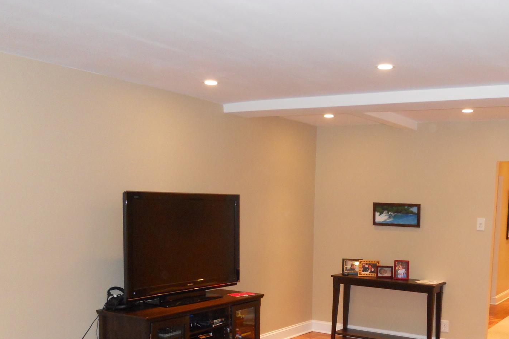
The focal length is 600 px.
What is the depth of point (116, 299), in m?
4.360
